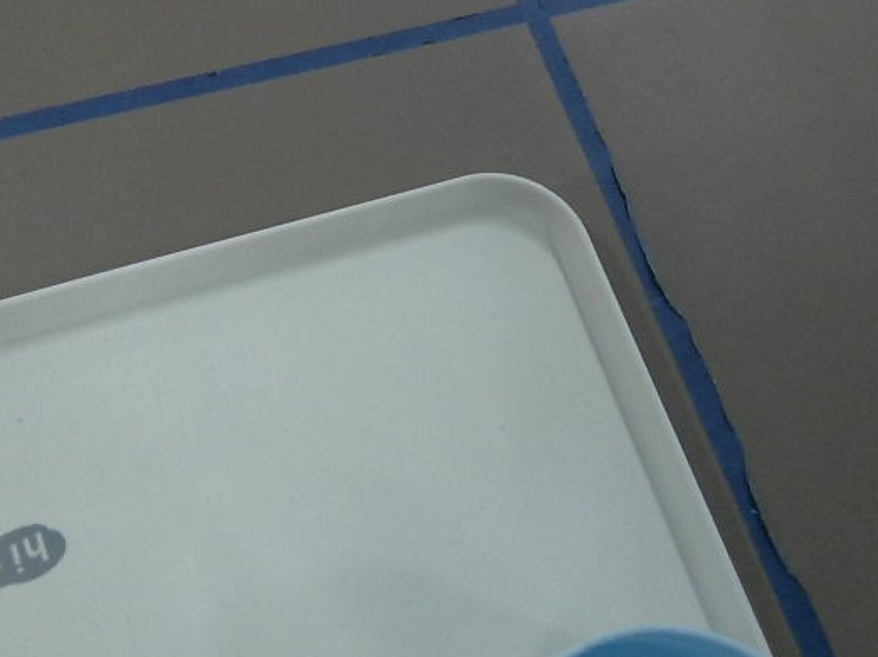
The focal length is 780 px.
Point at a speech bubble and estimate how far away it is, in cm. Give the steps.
Pixel: (27, 551)
Edges: (7, 532), (26, 581)
Apparent size = sqrt((26 - 7)**2 + (581 - 532)**2) = 53 px
Actual size ~ 1.6 cm
Depth = focal length * actual size / apparent size = 780 * 1.6 / 53 = 23.5 cm
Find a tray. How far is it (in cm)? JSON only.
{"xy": [364, 434], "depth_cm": 25.5}
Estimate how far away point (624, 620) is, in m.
0.24
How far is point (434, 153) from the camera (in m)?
0.30
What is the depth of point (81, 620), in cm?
23.0
